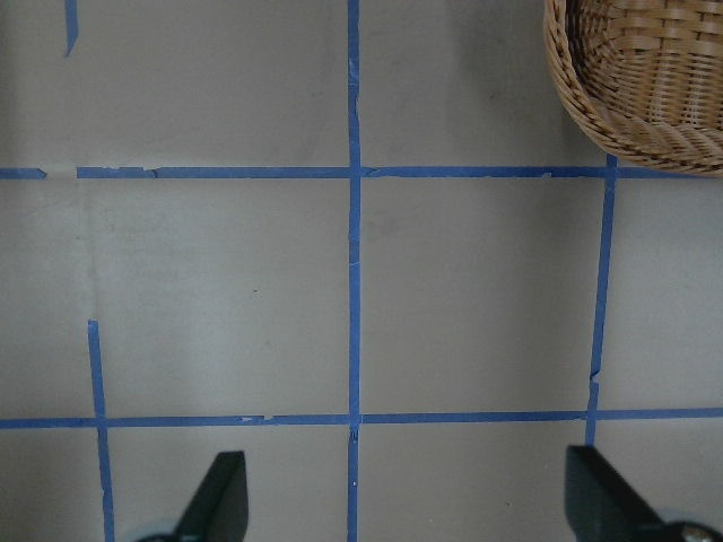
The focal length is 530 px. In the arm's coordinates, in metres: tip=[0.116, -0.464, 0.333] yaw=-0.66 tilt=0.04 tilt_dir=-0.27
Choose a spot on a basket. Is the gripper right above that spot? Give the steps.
Basket: at (636, 64)
Where the gripper would land: (366, 297)
Offset right in the picture ~ 0.239 m
Offset up in the picture ~ 0.202 m
Picture right, in the arm's axes = (cos(yaw), sin(yaw)) = (cos(-0.66), sin(-0.66)) = (0.790, -0.613)
Picture up, in the arm's axes = (-sin(yaw), cos(yaw)) = (0.613, 0.790)
Move = offset right * picture right + offset up * picture up = 0.239 * (0.790, -0.613) + 0.202 * (0.613, 0.790) = (0.313, 0.013) m
New position = tip + move = (0.116, -0.464) + (0.313, 0.013) = (0.429, -0.451) m
Length of the move = sqrt(0.313**2 + 0.013**2) = 0.313 m
Lined up (within 0.02 m)? 0.313 >= 0.02, so no
